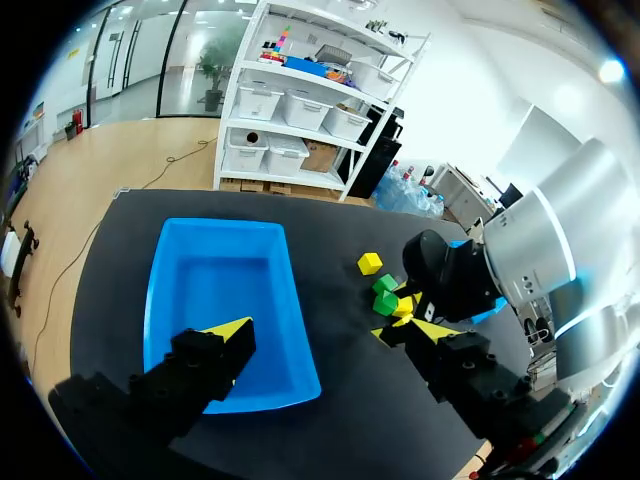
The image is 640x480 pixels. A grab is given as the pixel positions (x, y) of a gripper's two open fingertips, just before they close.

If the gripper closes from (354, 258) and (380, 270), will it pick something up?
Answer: Yes

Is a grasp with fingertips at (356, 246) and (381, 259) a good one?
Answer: No

